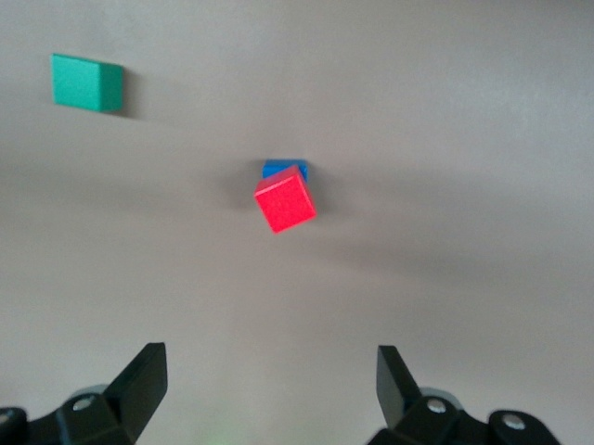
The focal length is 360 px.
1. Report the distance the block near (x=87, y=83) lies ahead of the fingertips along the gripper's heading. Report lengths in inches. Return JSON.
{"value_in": 8.9}
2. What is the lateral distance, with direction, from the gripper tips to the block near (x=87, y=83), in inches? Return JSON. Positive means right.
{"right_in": -8.1}
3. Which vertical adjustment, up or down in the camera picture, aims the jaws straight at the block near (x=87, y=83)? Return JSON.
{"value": "up"}
